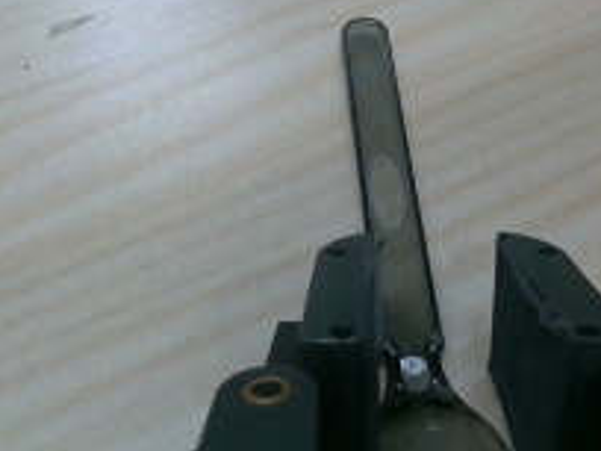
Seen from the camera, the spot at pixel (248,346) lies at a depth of 117 mm.
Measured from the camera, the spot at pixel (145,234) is 132 mm away.
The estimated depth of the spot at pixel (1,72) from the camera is 159 mm.
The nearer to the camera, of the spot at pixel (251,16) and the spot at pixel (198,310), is the spot at pixel (198,310).
